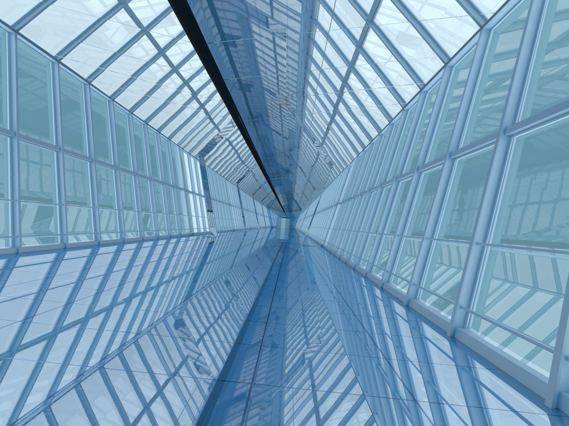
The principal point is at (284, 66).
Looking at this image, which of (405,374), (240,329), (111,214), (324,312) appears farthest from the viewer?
(111,214)

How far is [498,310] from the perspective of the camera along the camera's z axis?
84.7 feet

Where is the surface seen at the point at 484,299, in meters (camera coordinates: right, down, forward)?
(10.54, 12.33, 24.83)

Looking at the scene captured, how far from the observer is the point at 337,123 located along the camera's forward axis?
14.8m

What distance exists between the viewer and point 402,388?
3096 mm

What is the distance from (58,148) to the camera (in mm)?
11487

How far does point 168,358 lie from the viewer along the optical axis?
10.8ft

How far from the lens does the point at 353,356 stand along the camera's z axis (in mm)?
3748

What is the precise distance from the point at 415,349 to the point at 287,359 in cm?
137

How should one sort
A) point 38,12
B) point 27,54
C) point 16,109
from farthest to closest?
point 27,54
point 16,109
point 38,12

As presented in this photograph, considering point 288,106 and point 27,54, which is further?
point 27,54

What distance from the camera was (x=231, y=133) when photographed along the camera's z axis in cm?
1552

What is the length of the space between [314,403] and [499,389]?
146 centimetres

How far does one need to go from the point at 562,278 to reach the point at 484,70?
14354 mm

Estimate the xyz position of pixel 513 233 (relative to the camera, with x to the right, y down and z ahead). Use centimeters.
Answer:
(1362, 995, 2796)

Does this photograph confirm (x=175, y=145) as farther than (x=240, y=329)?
Yes

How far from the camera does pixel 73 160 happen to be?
32.2 metres

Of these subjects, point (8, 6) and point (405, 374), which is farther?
point (8, 6)

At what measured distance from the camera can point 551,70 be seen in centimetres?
3843

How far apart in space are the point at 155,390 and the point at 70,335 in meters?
1.34

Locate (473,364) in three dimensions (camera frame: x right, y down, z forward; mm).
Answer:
(1541, 2439, 3843)

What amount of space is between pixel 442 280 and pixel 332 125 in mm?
11940

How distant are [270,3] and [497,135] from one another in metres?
3.32
